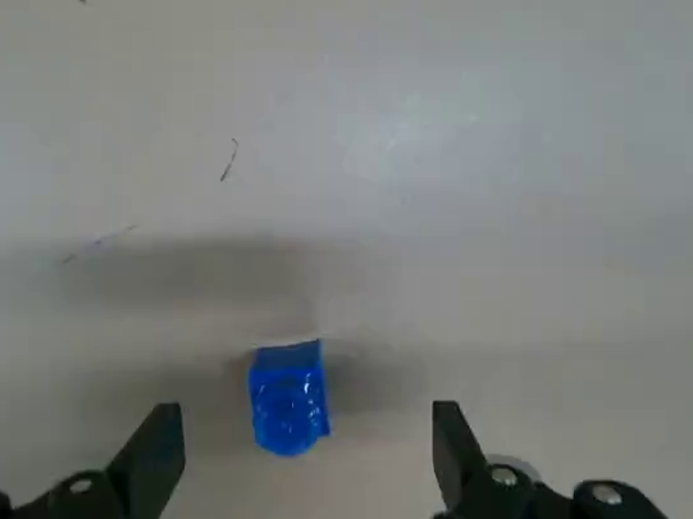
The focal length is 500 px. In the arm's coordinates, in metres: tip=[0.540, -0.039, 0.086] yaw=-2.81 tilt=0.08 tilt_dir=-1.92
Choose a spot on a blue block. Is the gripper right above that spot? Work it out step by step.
Blue block: pixel (287, 397)
Going straight down, the gripper lands at: (312, 368)
Gap right in the image ~ -0.009 m
Gap up in the image ~ -0.008 m
Image right, in the arm's axes = (cos(yaw), sin(yaw)) = (cos(-2.81), sin(-2.81)) = (-0.946, -0.326)
Image up, in the arm's axes = (-sin(yaw), cos(yaw)) = (0.326, -0.946)
Move = gap right * image right + gap up * image up = -0.009 * (-0.946, -0.326) + (-0.008) * (0.326, -0.946) = (0.006, 0.011) m
Target = tip + move = (0.540, -0.039) + (0.006, 0.011) = (0.546, -0.028) m
Distance to move = sqrt(0.006**2 + 0.011**2) = 0.013 m
Lined up (within 0.02 m)? 0.013 < 0.02, so yes
